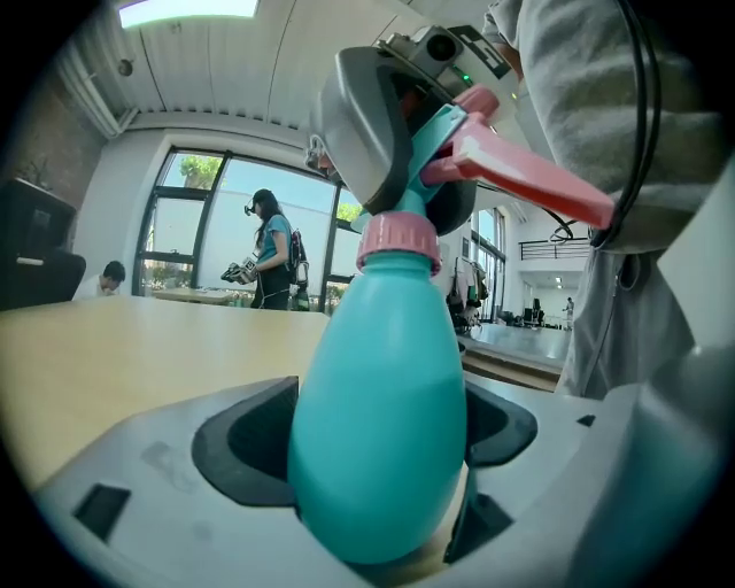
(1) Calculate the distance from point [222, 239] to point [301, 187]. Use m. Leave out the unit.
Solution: 1.35
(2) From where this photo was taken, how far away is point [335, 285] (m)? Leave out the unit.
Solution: 2.65
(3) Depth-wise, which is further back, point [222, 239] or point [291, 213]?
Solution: point [291, 213]
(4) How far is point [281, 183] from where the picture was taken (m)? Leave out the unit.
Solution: 2.15
